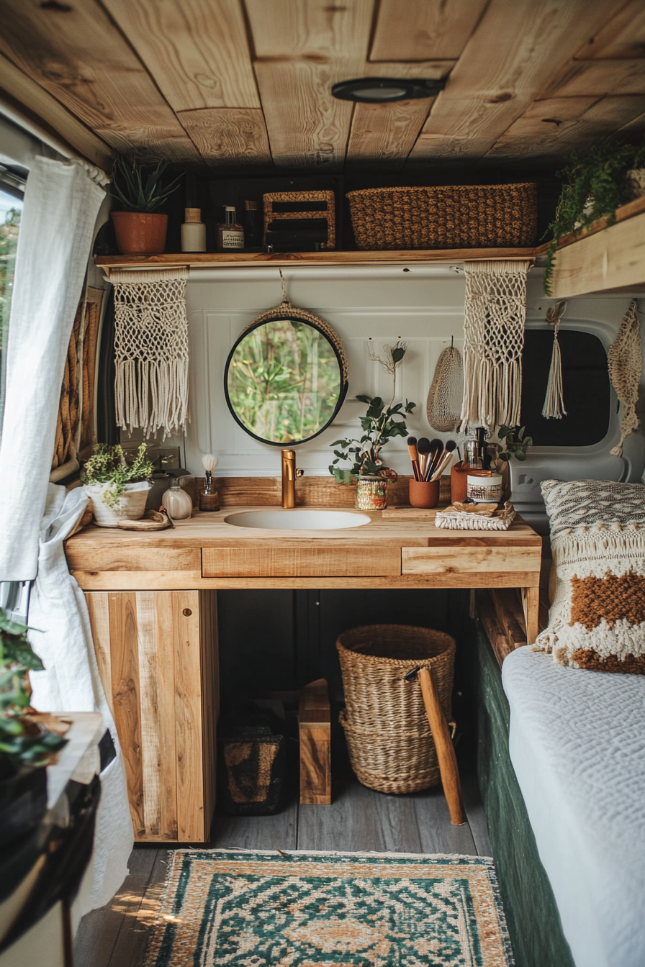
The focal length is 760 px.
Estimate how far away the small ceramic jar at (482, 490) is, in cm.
249.6
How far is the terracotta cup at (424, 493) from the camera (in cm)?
276.8
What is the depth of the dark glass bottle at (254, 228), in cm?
272.9
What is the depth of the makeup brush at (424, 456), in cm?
275.6
